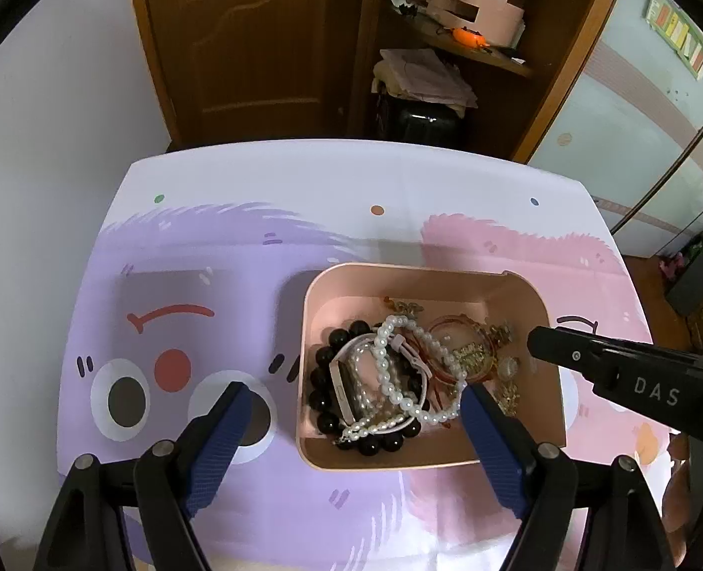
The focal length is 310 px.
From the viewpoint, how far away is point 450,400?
0.202 metres

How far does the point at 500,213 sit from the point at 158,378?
364mm

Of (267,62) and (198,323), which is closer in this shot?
(198,323)

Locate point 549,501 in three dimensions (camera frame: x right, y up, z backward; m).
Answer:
(0.047, -0.050, -0.047)

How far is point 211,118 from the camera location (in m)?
1.157

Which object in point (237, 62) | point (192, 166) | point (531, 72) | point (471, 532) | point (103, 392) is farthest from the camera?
point (237, 62)

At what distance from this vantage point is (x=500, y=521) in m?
0.161

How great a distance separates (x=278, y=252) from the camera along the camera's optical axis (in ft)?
0.829

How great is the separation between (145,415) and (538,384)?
0.974 feet

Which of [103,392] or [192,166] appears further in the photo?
[192,166]

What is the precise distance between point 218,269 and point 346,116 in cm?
128.8

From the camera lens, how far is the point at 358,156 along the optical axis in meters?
0.320

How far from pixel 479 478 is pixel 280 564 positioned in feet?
0.514

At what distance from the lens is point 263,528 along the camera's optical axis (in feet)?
0.496

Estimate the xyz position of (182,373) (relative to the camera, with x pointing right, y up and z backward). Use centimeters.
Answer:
(-12.6, -6.4, -19.7)

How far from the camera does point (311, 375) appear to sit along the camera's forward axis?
19.7 centimetres

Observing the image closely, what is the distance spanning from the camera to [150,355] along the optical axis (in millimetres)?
199

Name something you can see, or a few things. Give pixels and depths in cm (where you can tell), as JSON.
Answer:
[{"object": "wooden door", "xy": [255, 52], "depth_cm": 91.6}, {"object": "white watch", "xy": [348, 385], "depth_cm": 18.5}, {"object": "cluttered shelf", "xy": [470, 33]}, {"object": "red bangle", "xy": [461, 319]}, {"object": "pearl bracelet", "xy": [387, 366]}, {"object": "pink tray", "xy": [402, 272], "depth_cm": 20.7}]
